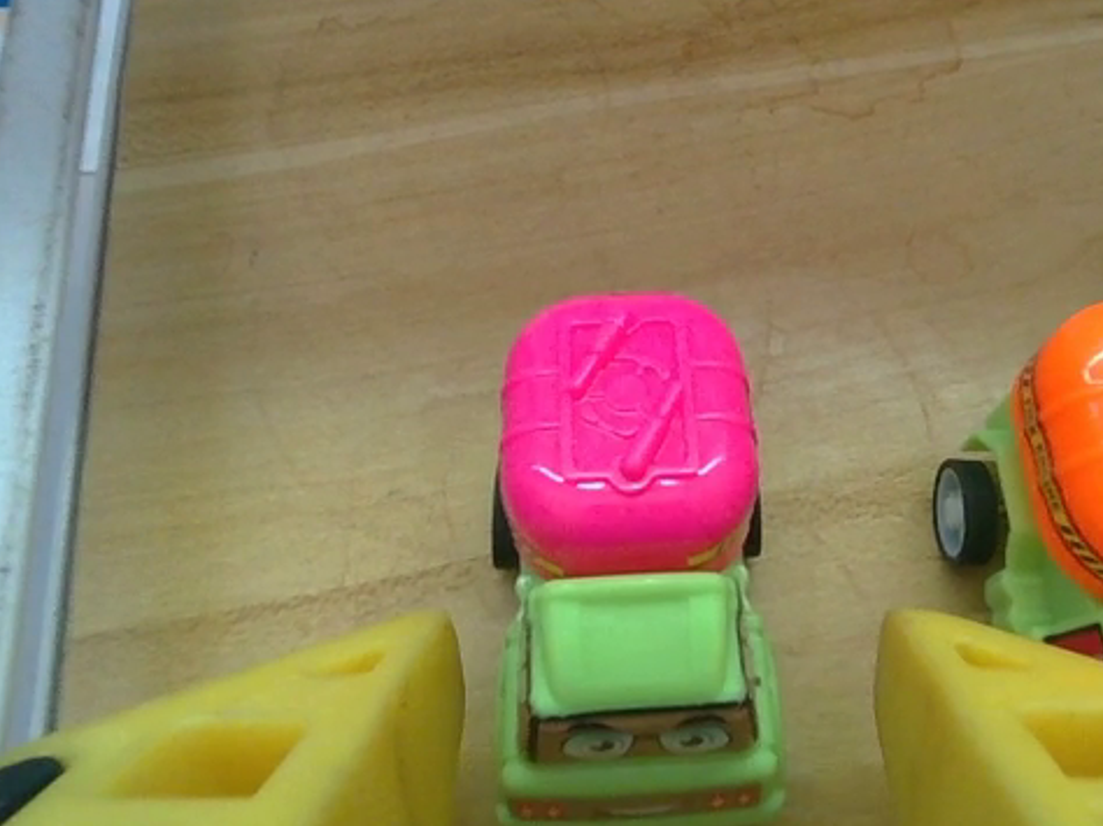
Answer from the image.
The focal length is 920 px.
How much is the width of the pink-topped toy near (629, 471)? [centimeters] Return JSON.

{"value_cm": 2.4}

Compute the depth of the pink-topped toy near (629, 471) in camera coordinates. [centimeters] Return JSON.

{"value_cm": 8.3}

